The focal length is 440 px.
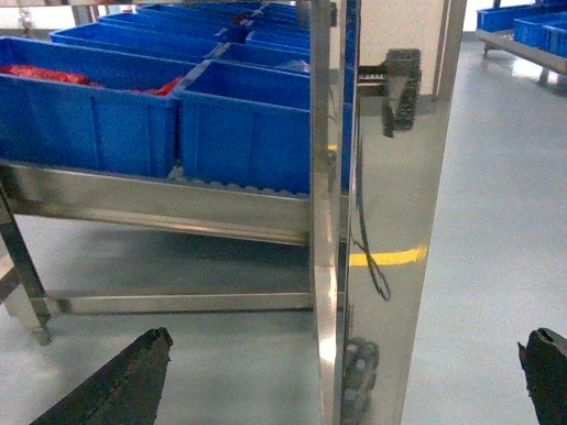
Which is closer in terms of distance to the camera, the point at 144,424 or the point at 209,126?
the point at 144,424

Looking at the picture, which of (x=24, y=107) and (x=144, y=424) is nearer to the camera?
(x=144, y=424)

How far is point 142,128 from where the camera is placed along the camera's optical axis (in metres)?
0.853

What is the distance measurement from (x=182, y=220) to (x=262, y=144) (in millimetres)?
221

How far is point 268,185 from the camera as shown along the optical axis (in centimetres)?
91.8

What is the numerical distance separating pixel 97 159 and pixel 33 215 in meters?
0.172

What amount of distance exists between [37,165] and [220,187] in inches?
13.43

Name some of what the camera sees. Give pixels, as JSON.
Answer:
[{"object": "polished steel post", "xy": [384, 244]}]

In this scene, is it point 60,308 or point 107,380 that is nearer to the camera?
point 107,380

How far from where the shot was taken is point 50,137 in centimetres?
86.3

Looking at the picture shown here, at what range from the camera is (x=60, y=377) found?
0.827 meters

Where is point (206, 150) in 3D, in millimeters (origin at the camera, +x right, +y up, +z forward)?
(-150, 121, 877)

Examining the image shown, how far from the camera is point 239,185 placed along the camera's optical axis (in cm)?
91.1

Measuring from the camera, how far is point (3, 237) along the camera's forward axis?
30.99 inches

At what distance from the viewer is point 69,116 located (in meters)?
0.842

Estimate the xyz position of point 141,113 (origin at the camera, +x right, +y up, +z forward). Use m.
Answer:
(-0.262, 0.182, 0.840)

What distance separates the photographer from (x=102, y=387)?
0.080 meters

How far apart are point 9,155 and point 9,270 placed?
9.33 inches
